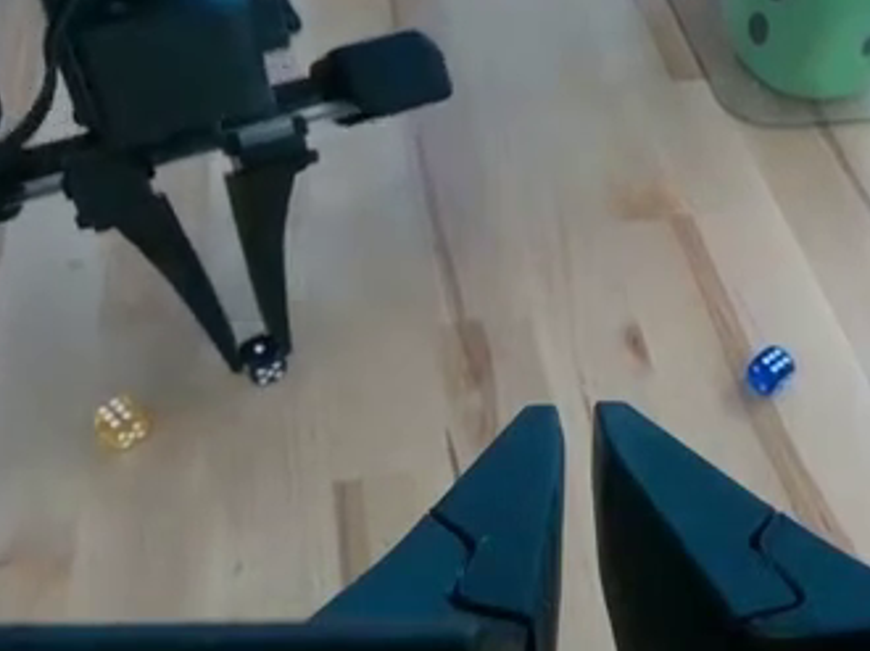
(1) To line up with the gripper, should the small die at 771,367 travel right or left across the picture?
Solution: left
(2) Getting the small die at 771,367 to the tiny yellow die at 122,417 means moving it which way on screen, right or left?
Solution: left
(3) Find the green die at 823,17 in the image. Is the tiny yellow die at 122,417 to the right or left of it?
Solution: left
(4) Picture the gripper moving 20 cm forward the way it points: would its fingertips end up short of the green die at 823,17? Return a boolean.
Solution: true
(5) As the frame is displayed, does the green die at 823,17 sit down or up from the small die at 771,367?
Solution: up
